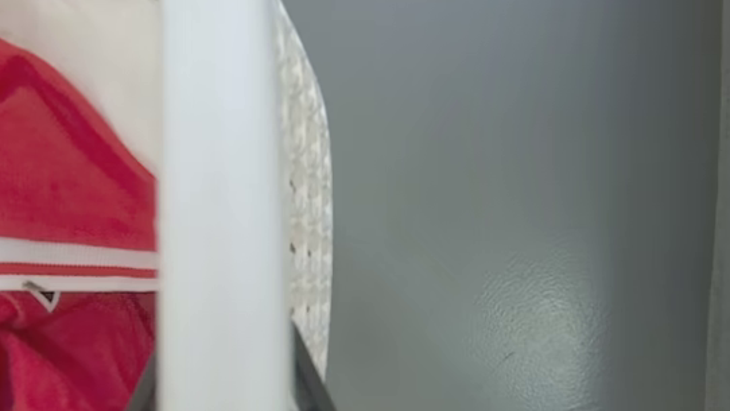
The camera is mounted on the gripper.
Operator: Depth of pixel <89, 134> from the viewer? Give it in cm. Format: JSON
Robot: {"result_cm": 18.4}
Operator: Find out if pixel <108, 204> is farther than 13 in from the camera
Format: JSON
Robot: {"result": false}
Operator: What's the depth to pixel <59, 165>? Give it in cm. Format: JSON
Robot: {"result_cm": 17.4}
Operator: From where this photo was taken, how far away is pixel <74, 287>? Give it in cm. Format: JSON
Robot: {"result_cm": 16.6}
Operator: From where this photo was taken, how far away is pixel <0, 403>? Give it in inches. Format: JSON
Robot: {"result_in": 6.3}
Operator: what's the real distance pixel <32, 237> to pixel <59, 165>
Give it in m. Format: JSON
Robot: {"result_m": 0.023}
